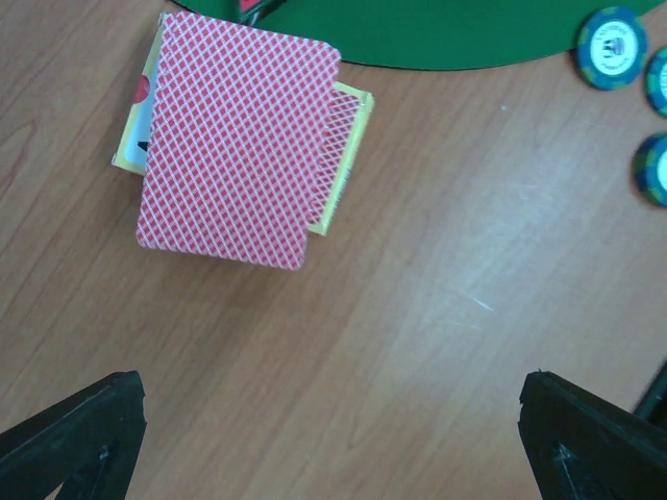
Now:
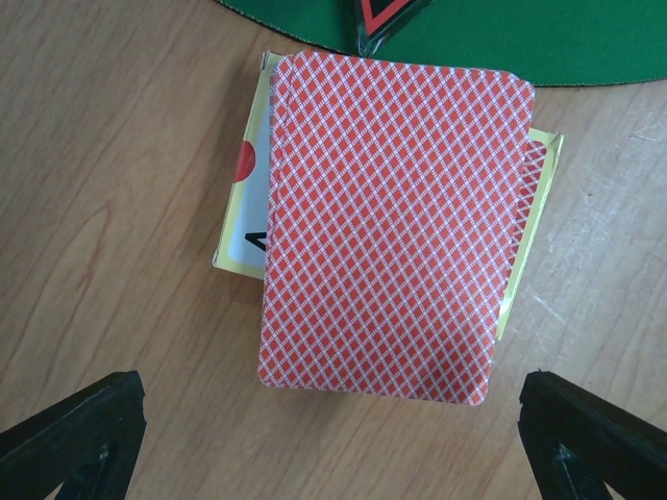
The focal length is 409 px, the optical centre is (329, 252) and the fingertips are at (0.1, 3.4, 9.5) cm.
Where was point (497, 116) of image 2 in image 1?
[314, 69]
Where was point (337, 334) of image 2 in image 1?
[195, 210]
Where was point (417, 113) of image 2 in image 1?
[260, 61]
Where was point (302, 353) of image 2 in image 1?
[170, 223]
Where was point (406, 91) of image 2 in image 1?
[253, 46]
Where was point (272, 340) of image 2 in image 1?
[148, 211]
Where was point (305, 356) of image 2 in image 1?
[172, 225]
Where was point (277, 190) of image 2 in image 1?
[159, 104]
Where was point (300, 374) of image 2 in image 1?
[167, 238]
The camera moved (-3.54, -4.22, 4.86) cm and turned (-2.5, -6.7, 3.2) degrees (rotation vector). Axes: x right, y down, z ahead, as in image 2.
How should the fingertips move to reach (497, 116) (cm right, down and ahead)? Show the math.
In image 1: (314, 69)
Lens distortion: small
Corrected for the turn = (314, 69) rotated by (2.5, 6.7, -3.2) degrees = (351, 47)
Disparity in x = 351 - 497 = -146 px
Pixels from centre = 351 - 329 = 22 px
Depth = (focal length · move right - pixels from centre · move ahead) / disparity = (409 · (-3.54) - 22 · 4.86) / (-146) = (-1447.86 - 106.92) / (-146) = -1554.78 / (-146) = 10.6 cm
Right of the camera = (x - centre x) · depth / focal length = (497 - 329) · 10.6 / 409 = 4.4 cm
Down from the camera = (y - centre y) · depth / focal length = (116 - 252) · 10.6 / 409 = -3.5 cm
Offset = (right, down, depth) - fingertips = (4.4, -3.5, 10.6) - (0.1, 3.4, 9.5) = (4.3, -6.9, 1.1) cm
Between the fingers? no
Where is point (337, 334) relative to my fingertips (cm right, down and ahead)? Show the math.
In image 1: (195, 210)
Lens distortion: small
Corrected for the turn = (195, 210) rotated by (2.5, 6.7, -3.2) degrees = (243, 200)
Disparity in y = 200 - 334 = -134 px
Pixels from centre = 200 - 252 = -52 px
Depth = (focal length · move down - pixels from centre · move ahead) / disparity = (409 · (-4.22) - (-52) · 4.86) / (-134) = (-1725.98 - (-252.72)) / (-134) = -1473.26 / (-134) = 11.0 cm
Right of the camera = (x - centre x) · depth / focal length = (337 - 329) · 11.0 / 409 = 0.2 cm
Down from the camera = (y - centre y) · depth / focal length = (334 - 252) · 11.0 / 409 = 2.2 cm
Offset = (right, down, depth) - fingertips = (0.2, 2.2, 11.0) - (0.1, 3.4, 9.5) = (0.1, -1.2, 1.5) cm
Between the fingers? no
